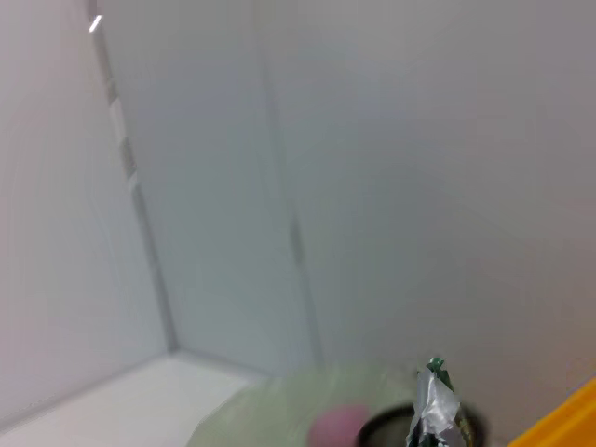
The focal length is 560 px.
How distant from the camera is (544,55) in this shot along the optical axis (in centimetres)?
39.2

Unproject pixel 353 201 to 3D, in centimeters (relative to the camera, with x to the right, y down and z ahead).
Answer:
(4.8, -2.3, 55.3)

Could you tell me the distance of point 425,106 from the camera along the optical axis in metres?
0.467

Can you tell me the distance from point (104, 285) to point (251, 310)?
315 mm

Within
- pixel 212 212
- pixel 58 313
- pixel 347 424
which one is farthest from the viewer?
pixel 58 313

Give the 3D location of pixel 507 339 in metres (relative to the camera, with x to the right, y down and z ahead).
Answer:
(0.168, 0.095, 0.469)

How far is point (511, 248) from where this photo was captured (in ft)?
1.465

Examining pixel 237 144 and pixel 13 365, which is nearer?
pixel 237 144

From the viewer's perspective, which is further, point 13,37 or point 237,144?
point 13,37

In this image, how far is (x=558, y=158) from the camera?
0.404m

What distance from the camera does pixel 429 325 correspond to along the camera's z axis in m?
0.523

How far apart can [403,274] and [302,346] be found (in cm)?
19.7

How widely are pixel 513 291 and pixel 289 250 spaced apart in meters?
0.267

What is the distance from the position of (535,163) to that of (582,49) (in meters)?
0.083

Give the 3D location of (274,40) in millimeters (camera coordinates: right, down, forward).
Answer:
(-31, -187, 575)

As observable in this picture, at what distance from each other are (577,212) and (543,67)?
105 mm

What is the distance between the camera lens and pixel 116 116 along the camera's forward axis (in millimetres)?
892

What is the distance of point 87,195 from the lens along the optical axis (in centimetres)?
90.3

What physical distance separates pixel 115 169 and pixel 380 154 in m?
0.566

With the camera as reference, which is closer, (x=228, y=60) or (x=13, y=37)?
(x=228, y=60)

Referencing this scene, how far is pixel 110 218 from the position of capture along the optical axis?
92.7 cm

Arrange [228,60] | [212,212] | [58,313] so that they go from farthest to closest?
[58,313]
[212,212]
[228,60]

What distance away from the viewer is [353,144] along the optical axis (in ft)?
1.751
